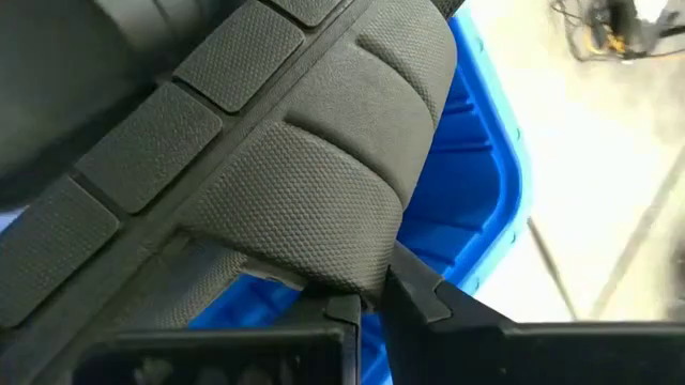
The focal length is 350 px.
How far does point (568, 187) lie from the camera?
2.129m

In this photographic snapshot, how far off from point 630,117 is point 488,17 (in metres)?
1.558

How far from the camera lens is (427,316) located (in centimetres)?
6.1

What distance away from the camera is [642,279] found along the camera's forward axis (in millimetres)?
2606

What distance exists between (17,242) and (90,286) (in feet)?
0.059

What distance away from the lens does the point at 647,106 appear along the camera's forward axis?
2592 mm

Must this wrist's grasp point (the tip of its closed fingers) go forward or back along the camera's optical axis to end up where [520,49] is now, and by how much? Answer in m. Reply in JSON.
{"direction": "forward", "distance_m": 1.785}

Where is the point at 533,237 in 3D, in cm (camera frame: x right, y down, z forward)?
(109.5, 27.4, 196.5)

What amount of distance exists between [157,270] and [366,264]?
45 mm

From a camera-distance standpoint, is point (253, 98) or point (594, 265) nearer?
point (253, 98)

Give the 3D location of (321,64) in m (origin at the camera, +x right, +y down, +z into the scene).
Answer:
(-0.004, -0.030, 0.084)

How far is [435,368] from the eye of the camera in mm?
57

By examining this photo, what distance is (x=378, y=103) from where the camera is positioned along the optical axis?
0.286 ft

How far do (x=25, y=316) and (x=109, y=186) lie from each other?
29 millimetres

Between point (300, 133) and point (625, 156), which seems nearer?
point (300, 133)

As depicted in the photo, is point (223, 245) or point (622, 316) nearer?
point (223, 245)

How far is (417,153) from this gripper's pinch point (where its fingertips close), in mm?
33

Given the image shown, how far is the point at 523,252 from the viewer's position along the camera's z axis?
6.312 ft

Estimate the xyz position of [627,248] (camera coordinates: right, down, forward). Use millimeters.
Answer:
(2081, 428, 2497)

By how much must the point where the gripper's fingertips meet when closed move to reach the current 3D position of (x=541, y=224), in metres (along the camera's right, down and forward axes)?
(1.146, 0.180, 1.888)

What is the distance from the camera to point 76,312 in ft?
0.224

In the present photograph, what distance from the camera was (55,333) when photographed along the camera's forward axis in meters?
0.067

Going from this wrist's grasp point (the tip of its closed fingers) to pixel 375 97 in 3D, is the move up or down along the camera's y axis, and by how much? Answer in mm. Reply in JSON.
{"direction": "up", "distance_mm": 41}

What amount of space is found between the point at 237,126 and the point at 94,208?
3.4cm

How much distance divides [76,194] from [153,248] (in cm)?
2.1
